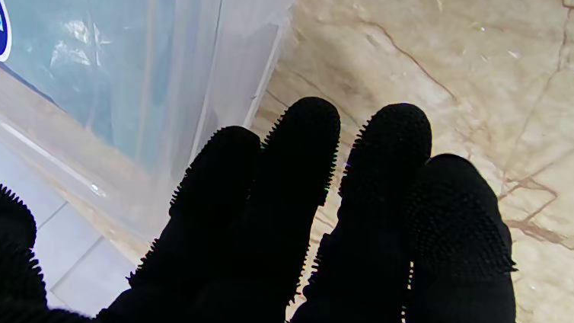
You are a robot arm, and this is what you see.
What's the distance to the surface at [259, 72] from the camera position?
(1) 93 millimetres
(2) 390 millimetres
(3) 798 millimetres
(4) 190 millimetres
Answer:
(4)
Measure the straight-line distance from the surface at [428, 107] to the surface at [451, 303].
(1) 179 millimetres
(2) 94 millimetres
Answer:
(2)
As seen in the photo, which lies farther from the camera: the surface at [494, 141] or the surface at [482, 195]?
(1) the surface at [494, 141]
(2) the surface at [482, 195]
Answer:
(1)
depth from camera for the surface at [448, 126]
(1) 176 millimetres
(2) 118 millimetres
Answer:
(1)
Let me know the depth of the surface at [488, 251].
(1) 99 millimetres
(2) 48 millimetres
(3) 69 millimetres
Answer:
(1)
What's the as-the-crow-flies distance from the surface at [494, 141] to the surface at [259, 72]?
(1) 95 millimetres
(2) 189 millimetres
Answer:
(1)
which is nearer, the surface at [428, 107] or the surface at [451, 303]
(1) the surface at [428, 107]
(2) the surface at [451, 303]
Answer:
(2)
